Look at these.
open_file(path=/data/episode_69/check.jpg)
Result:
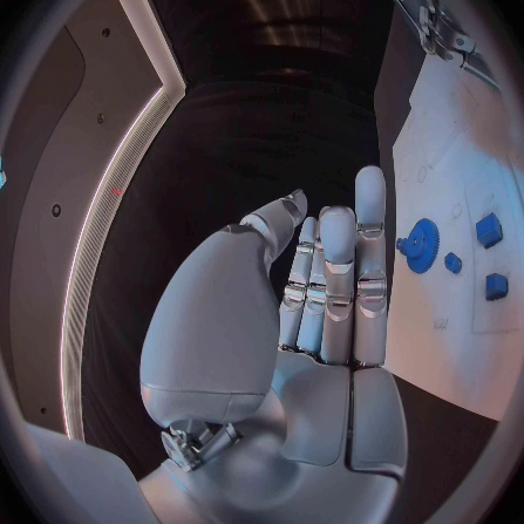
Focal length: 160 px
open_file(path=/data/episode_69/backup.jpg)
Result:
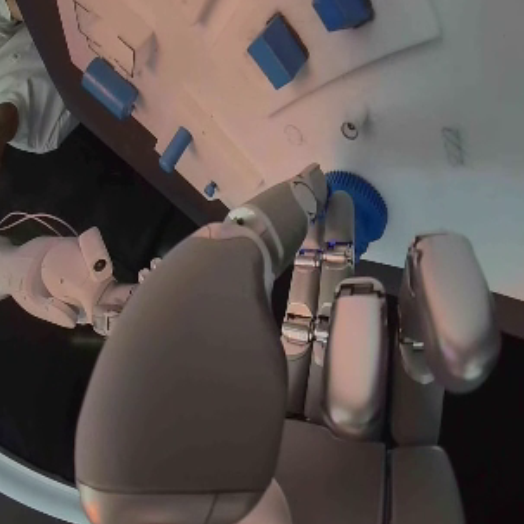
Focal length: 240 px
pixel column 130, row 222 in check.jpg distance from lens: 89.8 cm.
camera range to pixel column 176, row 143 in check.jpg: 96.9 cm.
